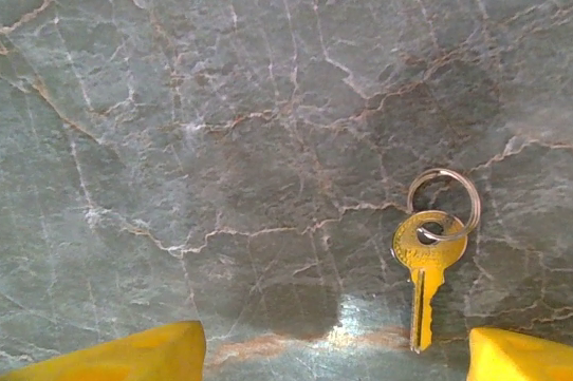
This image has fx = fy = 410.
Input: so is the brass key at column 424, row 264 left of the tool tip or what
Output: no
